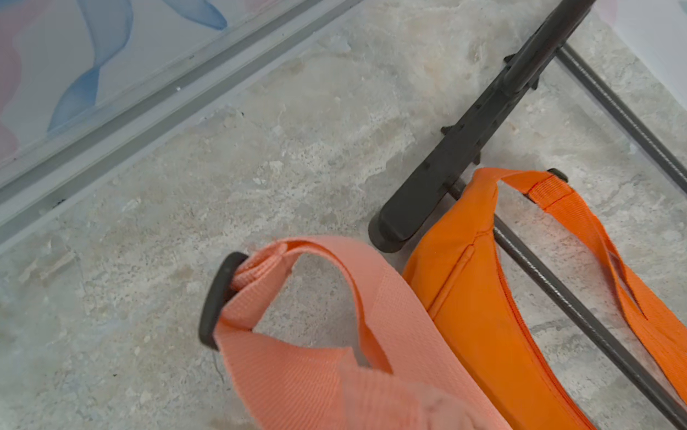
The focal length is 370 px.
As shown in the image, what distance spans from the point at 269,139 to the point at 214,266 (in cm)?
8.7

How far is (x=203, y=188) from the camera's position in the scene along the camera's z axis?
243 millimetres

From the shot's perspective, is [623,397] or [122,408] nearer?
[122,408]

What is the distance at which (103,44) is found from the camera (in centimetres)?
26.6

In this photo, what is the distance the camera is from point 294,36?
30.4cm

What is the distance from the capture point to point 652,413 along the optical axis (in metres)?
0.244

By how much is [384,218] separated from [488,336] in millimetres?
96

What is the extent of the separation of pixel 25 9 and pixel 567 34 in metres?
0.310

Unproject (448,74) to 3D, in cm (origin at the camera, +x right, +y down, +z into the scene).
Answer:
(8.9, -10.9, 30.9)

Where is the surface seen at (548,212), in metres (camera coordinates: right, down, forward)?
(0.166, -0.001, 0.282)

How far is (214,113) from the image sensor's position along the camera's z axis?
26.3cm

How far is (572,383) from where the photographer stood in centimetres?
24.2

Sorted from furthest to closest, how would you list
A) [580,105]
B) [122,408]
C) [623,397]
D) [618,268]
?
[580,105], [618,268], [623,397], [122,408]

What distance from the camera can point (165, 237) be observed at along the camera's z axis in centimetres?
22.9

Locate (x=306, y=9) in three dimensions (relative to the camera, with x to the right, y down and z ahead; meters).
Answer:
(-0.028, -0.159, 0.326)

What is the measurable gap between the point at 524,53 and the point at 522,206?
0.105m

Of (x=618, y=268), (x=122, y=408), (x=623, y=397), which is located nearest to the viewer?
(x=122, y=408)

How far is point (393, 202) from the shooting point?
0.238 metres

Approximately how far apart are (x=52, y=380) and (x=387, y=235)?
7.48 inches

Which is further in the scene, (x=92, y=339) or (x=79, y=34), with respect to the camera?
(x=79, y=34)

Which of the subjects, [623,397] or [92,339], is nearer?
[92,339]

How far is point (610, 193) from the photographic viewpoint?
0.997 ft

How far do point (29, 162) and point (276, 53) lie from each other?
6.84 inches
